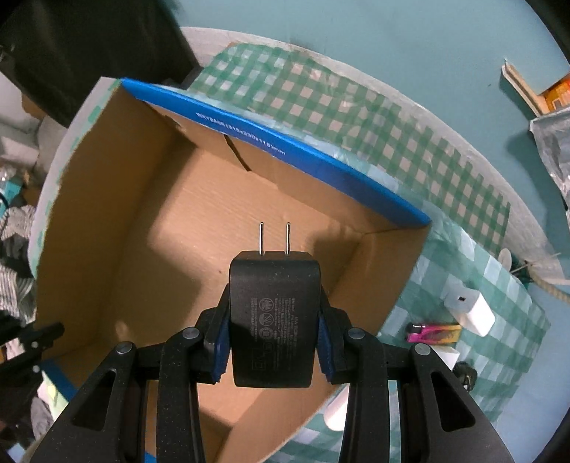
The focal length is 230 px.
Give a pixel on a black plug adapter, and its distance along the optical axis in mm. Write n/a for anything that's not in the picture.
x=272, y=319, 89 mm
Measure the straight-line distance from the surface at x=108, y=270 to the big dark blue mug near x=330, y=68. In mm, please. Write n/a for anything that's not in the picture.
n/a
Find the green-and-white checked cloth. Give the pixel, then the depth in mm. Write n/a for anything that's not in the picture.
x=357, y=105, 547 mm
What is the distance between the surface at x=441, y=233 and the surface at x=361, y=312, measured point to point, in mm?
approximately 157 mm
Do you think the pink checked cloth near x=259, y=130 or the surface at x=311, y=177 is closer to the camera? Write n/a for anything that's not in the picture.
n/a
